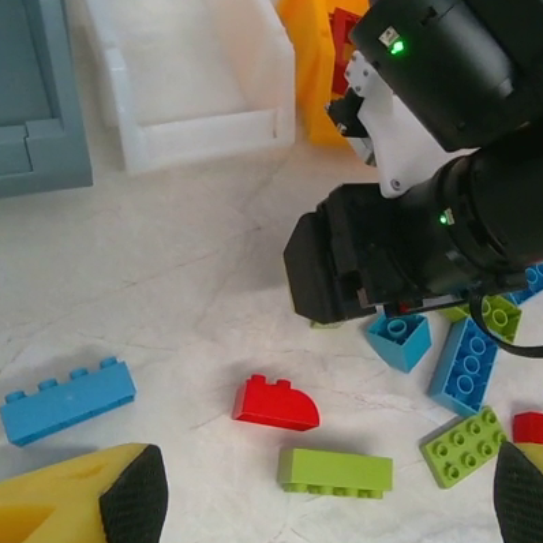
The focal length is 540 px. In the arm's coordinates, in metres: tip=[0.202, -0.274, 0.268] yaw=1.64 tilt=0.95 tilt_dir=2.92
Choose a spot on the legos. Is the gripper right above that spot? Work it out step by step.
Legos: at (334, 471)
Where the gripper would land: (165, 509)
Offset right in the picture ≈ 0.090 m
Offset up in the picture ≈ 0.020 m
Picture right, in the arm's axes = (cos(yaw), sin(yaw)) = (cos(1.64), sin(1.64)) = (-0.069, 0.998)
Picture up, in the arm's axes = (-sin(yaw), cos(yaw)) = (-0.998, -0.069)
Move = offset right · picture right + offset up · picture up = 0.090 · (-0.069, 0.998) + 0.020 · (-0.998, -0.069) = (-0.026, 0.088) m
Target = tip + move = (0.202, -0.274) + (-0.026, 0.088) = (0.176, -0.186) m
Distance to move = √((-0.026)² + 0.088²) = 0.092 m
Lined up (within 0.02 m)? 0.092 ≥ 0.02, so no
